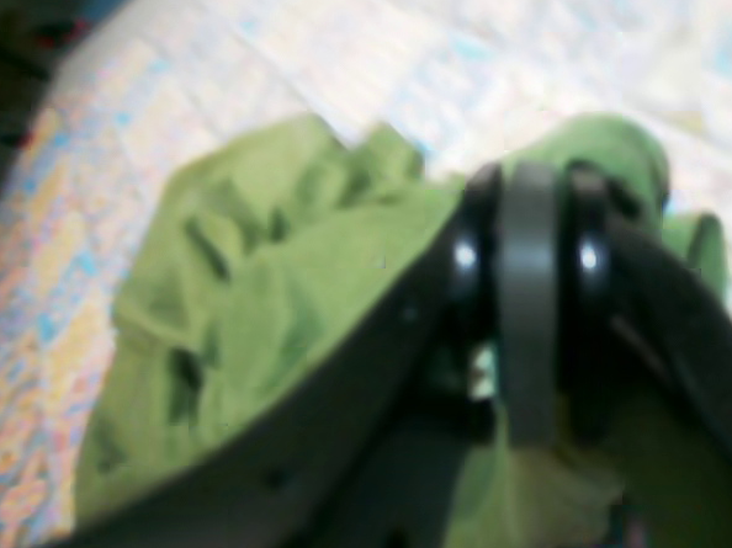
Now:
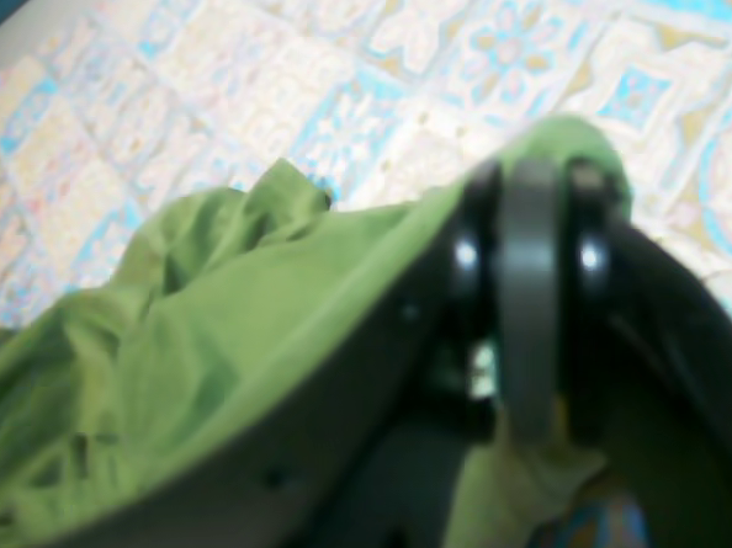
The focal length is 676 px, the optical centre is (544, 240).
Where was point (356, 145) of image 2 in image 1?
[447, 106]
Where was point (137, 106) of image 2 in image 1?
[239, 80]
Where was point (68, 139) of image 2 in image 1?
[176, 113]
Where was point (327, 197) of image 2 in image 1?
[419, 156]
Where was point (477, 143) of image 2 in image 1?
[568, 101]
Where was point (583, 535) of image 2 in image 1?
hidden
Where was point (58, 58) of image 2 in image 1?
[167, 40]
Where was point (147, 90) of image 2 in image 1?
[248, 65]
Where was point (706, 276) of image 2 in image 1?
out of view
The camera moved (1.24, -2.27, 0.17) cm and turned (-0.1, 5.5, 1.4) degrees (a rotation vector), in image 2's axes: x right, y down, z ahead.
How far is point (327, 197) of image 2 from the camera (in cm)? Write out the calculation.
Same point in image 1: (419, 156)
Lens distortion: small
Without the rotation = (419, 156) rotated by (0.1, -5.5, -1.4) degrees = (348, 157)
Disparity in y = 157 − 197 = -40 px
Pixels from centre = 157 − 240 = -83 px
Depth = (focal length × move down − pixels from centre × move ahead) ÷ disparity = (676 × (-2.27) − (-83) × 0.17) ÷ (-40) = (-1534.52 − (-14.11)) ÷ (-40) = -1520.41 ÷ (-40) = 38.0 cm
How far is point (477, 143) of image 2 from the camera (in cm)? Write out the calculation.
Same point in image 1: (568, 101)
Lens distortion: small
Without the rotation = (568, 101) rotated by (0.1, -5.5, -1.4) degrees = (500, 100)
Disparity in y = 100 − 143 = -43 px
Pixels from centre = 100 − 240 = -140 px
Depth = (focal length × move down − pixels from centre × move ahead) ÷ disparity = (676 × (-2.27) − (-140) × 0.17) ÷ (-43) = (-1534.52 − (-23.8)) ÷ (-43) = -1510.72 ÷ (-43) = 35.1 cm
